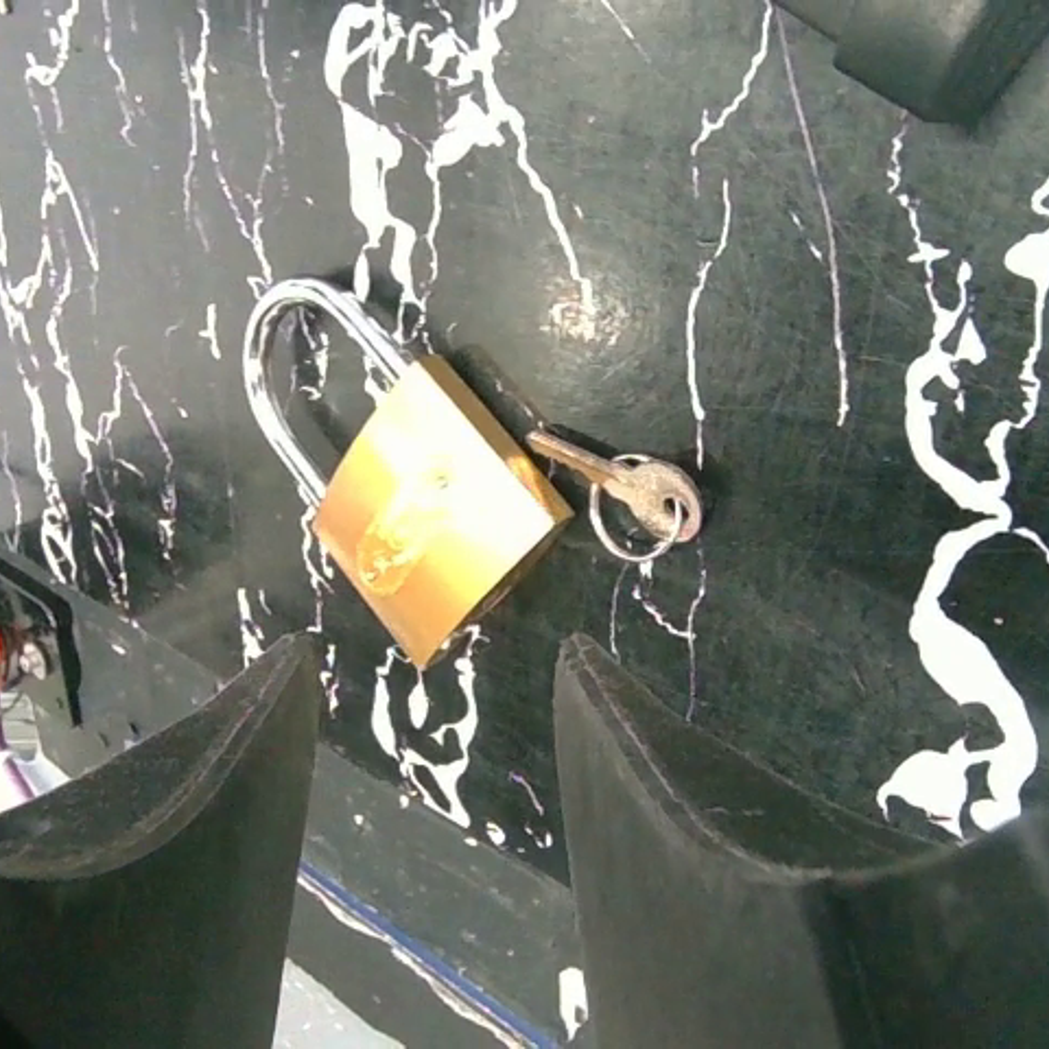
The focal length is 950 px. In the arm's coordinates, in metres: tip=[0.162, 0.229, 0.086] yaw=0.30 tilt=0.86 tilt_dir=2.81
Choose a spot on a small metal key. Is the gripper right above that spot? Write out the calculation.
Small metal key: pixel (645, 481)
Spot straight below the gripper: (641, 515)
Offset right in the image ≈ 0.000 m
Offset up in the image ≈ 0.008 m
Image right, in the arm's axes = (cos(yaw), sin(yaw)) = (cos(0.30), sin(0.30)) = (0.955, 0.296)
Image up, in the arm's axes = (-sin(yaw), cos(yaw)) = (-0.296, 0.955)
Move = offset right × image right + offset up × image up = 0.000 × (0.955, 0.296) + 0.008 × (-0.296, 0.955) = (-0.002, 0.008) m
Target = tip + move = (0.162, 0.229) + (-0.002, 0.008) = (0.160, 0.237) m
Distance to move = √((-0.002)² + 0.008²) = 0.008 m
Lined up (within 0.02 m)? 0.008 < 0.02, so yes
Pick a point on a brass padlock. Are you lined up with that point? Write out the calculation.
Brass padlock: pixel (440, 508)
Spot straight below the gripper: (641, 515)
Offset right in the image ≈ -0.045 m
Offset up in the image ≈ -0.006 m
Image right, in the arm's axes = (cos(yaw), sin(yaw)) = (cos(0.30), sin(0.30)) = (0.955, 0.296)
Image up, in the arm's axes = (-sin(yaw), cos(yaw)) = (-0.296, 0.955)
Move = offset right × image right + offset up × image up = -0.045 × (0.955, 0.296) + (-0.006) × (-0.296, 0.955) = (-0.041, -0.019) m
Target = tip + move = (0.162, 0.229) + (-0.041, -0.019) = (0.121, 0.210) m
Distance to move = √((-0.041)² + (-0.019)²) = 0.045 m
Lined up (within 0.02 m)? 0.045 ≥ 0.02, so no
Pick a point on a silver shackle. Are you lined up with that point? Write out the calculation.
Silver shackle: pixel (298, 293)
Spot straight below the gripper: (641, 515)
Offset right in the image ≈ -0.100 m
Offset up in the image ≈ 0.036 m
Image right, in the arm's axes = (cos(yaw), sin(yaw)) = (cos(0.30), sin(0.30)) = (0.955, 0.296)
Image up, in the arm's axes = (-sin(yaw), cos(yaw)) = (-0.296, 0.955)
Move = offset right × image right + offset up × image up = -0.100 × (0.955, 0.296) + 0.036 × (-0.296, 0.955) = (-0.106, 0.005) m
Target = tip + move = (0.162, 0.229) + (-0.106, 0.005) = (0.056, 0.234) m
Distance to move = √((-0.106)² + 0.005²) = 0.106 m
Lined up (within 0.02 m)? 0.106 ≥ 0.02, so no
